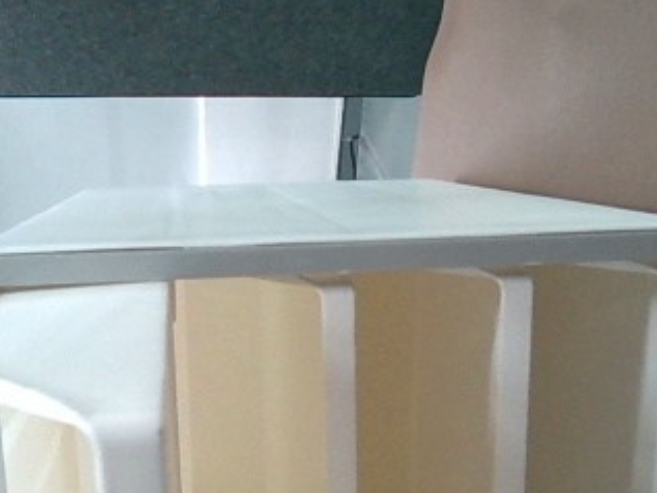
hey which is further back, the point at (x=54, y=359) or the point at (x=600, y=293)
point at (x=600, y=293)

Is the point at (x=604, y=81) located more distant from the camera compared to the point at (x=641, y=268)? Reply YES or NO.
YES

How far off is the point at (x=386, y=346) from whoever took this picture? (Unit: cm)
31.8

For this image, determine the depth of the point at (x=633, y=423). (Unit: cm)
34.4

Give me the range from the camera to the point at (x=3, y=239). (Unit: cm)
28.8

